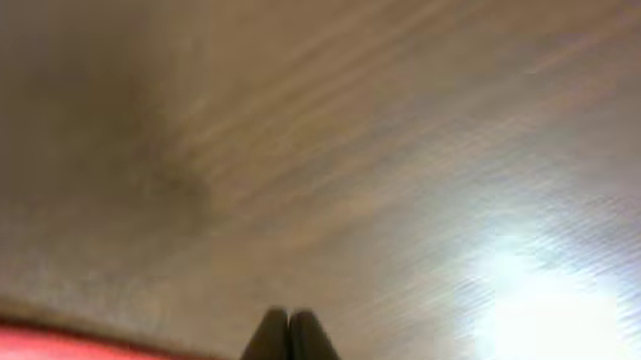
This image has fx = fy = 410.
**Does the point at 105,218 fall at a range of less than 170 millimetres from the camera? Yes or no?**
yes

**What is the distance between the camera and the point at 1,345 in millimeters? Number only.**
134

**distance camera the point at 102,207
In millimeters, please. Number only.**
128

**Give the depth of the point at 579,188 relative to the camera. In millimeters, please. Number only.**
137

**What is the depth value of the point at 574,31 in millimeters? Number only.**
129

